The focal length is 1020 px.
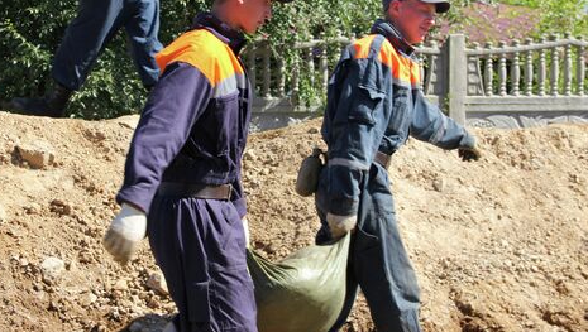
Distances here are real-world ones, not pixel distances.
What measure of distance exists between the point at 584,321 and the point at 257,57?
540 cm

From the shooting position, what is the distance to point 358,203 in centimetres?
430

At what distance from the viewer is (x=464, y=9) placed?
12.9 metres

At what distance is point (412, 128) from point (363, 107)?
0.53 metres

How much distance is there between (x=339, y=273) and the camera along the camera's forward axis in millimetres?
4271

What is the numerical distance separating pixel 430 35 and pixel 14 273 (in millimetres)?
7971

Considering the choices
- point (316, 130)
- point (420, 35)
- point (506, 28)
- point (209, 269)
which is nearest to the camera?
point (209, 269)

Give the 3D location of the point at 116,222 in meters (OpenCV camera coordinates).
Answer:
(-0.53, 0.17, 3.08)

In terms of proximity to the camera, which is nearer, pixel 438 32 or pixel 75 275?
pixel 75 275

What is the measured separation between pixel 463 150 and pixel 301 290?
1.36m

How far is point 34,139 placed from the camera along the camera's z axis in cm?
584

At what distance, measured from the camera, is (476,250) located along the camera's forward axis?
6044mm

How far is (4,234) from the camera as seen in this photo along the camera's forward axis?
511 centimetres

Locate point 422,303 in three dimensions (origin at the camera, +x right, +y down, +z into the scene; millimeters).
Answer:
(681, 727, 5430)

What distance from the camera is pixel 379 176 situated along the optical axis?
4.40m

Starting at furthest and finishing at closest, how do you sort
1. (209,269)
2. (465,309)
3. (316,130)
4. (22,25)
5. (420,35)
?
(22,25)
(316,130)
(465,309)
(420,35)
(209,269)

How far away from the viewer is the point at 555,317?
18.7 feet

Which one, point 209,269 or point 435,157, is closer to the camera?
point 209,269

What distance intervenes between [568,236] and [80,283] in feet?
10.2

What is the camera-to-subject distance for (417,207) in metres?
6.31

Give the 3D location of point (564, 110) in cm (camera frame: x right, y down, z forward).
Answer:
(321, -66, 1221)

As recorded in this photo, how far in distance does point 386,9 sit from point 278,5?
5.34 metres

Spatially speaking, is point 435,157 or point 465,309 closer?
point 465,309
